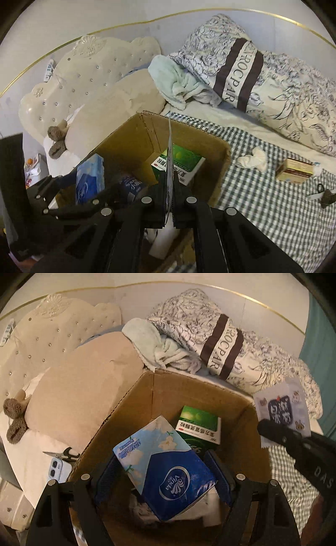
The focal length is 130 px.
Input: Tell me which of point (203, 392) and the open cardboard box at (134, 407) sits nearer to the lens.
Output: the open cardboard box at (134, 407)
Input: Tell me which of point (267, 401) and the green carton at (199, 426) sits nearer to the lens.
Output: point (267, 401)
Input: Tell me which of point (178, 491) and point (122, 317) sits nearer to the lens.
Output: point (178, 491)
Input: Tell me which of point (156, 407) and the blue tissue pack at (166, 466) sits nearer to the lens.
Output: the blue tissue pack at (166, 466)
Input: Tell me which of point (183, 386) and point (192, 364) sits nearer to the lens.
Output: point (183, 386)
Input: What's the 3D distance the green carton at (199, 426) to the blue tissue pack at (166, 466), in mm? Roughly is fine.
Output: approx. 176 millimetres
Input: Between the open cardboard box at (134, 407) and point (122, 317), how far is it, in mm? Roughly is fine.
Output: approx. 1514 millimetres
